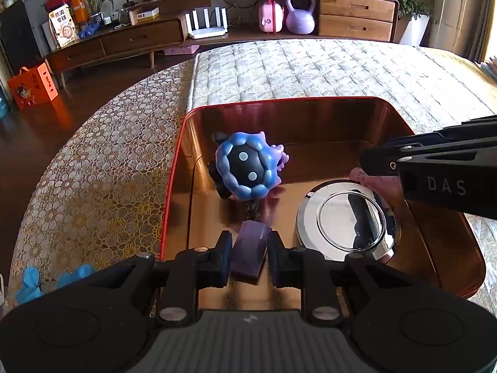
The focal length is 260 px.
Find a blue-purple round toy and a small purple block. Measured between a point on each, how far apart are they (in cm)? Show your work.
Blue-purple round toy: at (247, 166), depth ~ 17.6 cm
Small purple block: at (249, 248), depth ~ 14.0 cm
Difference across the image ~ 4.6 cm
Depth difference = 17.6 - 14.0 = 3.6 cm
Straight-line distance = sqrt(difference across the image**2 + depth difference**2) = sqrt(4.6**2 + 3.6**2) = 5.8 cm
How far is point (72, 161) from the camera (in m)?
0.28
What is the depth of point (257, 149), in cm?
17.9
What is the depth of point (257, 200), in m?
0.19
